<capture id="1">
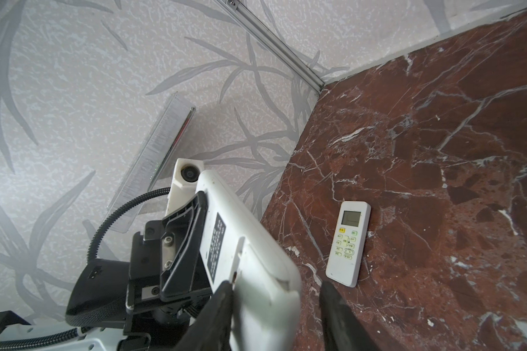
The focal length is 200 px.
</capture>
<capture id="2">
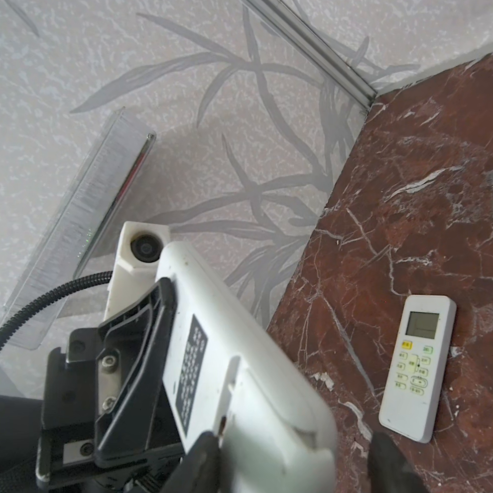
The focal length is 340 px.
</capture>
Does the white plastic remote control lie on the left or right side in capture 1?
right
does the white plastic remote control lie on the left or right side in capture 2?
right
